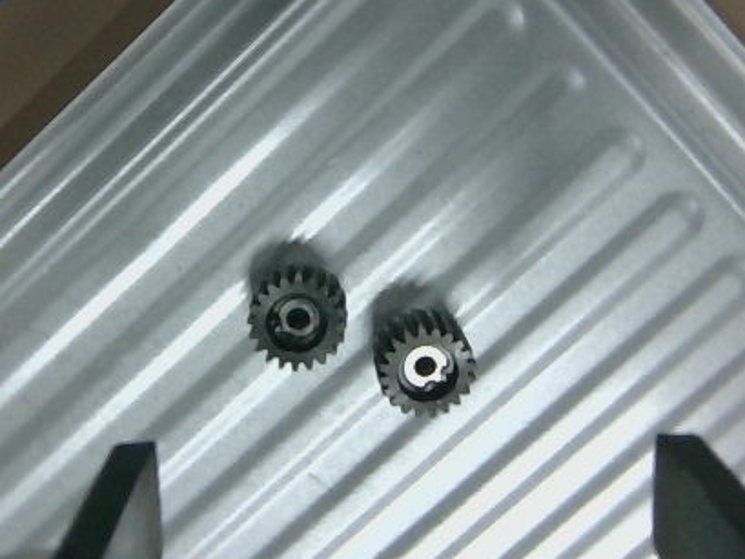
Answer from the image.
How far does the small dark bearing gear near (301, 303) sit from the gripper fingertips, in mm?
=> about 37 mm
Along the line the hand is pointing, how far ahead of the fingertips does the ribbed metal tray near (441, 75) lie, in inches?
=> about 1.0 in
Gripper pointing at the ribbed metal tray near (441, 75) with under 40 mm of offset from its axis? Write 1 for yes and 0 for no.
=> 0
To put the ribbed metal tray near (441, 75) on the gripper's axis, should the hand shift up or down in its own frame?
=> up
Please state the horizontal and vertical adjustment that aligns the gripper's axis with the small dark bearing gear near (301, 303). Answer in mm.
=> left: 20 mm; up: 27 mm
